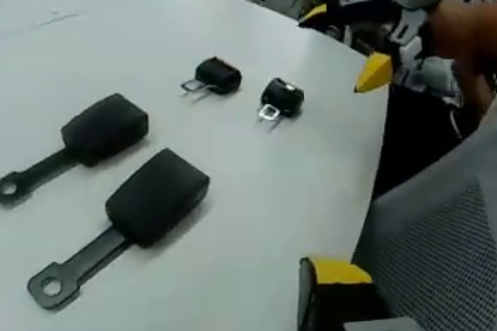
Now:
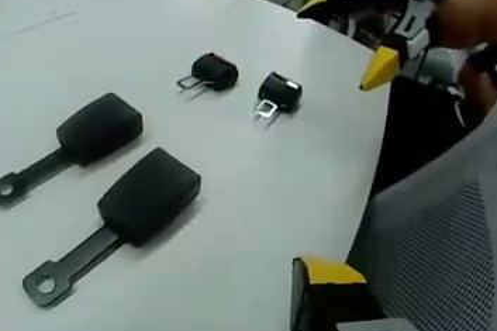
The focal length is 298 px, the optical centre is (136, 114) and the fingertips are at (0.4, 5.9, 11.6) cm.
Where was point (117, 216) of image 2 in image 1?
[124, 217]
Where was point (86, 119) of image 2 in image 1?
[91, 119]
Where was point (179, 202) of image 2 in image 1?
[187, 203]
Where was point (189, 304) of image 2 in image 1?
[196, 307]
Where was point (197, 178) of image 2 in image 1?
[206, 179]
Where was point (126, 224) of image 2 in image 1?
[133, 225]
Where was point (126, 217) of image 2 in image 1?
[133, 218]
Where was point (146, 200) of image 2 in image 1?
[154, 202]
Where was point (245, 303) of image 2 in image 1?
[252, 305]
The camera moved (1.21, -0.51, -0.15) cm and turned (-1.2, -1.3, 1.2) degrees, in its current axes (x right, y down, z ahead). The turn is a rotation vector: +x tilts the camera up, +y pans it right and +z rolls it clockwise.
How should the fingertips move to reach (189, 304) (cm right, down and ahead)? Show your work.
In image 1: (196, 307)
Lens distortion: too large to triangulate
Depth ≈ 17.1 cm
Right of the camera ≈ 3.6 cm
Down from the camera ≈ 12.9 cm
Offset = (right, down, depth) - fingertips = (3.6, 12.9, 17.1) - (0.4, 5.9, 11.6) = (3.2, 7.0, 5.5) cm
Between the fingers? no
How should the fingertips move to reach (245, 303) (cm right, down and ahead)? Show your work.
In image 1: (252, 305)
Lens distortion: too large to triangulate
Depth ≈ 17.0 cm
Right of the camera ≈ 7.7 cm
Down from the camera ≈ 13.3 cm
Offset = (right, down, depth) - fingertips = (7.7, 13.3, 17.0) - (0.4, 5.9, 11.6) = (7.3, 7.4, 5.4) cm
Between the fingers? no
